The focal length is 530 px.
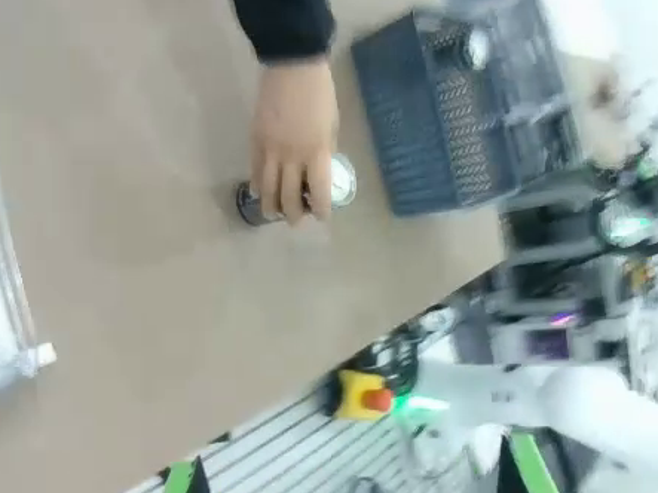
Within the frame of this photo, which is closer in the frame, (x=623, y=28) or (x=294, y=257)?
(x=294, y=257)

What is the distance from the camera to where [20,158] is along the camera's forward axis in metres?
0.44

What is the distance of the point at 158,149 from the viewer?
21.55 inches

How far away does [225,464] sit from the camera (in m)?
0.71

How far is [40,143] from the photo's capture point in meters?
0.46

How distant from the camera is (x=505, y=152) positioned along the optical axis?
899 millimetres

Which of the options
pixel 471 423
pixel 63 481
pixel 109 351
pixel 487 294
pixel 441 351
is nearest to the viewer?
pixel 63 481

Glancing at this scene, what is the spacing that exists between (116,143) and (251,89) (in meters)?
0.20

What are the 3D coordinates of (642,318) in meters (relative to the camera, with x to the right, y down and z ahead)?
(1.545, 0.319, 2.323)

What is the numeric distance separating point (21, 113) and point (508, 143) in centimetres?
76.1

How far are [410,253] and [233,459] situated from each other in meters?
0.42

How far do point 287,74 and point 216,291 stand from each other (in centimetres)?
24.3

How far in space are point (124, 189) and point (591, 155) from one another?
7.639 ft

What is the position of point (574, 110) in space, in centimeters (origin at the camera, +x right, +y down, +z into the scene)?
(108.1, -63.0, 218.5)

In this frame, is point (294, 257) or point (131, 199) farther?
point (294, 257)

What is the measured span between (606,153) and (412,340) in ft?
6.83

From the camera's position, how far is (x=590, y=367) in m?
0.78

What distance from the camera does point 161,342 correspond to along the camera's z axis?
20.54 inches

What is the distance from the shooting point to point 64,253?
46.1cm

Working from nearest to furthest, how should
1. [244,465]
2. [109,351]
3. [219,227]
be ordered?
[109,351] → [219,227] → [244,465]

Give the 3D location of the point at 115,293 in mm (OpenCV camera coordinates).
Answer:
(-208, 42, 493)

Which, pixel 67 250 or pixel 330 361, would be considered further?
pixel 330 361

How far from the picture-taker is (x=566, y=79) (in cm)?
216.3
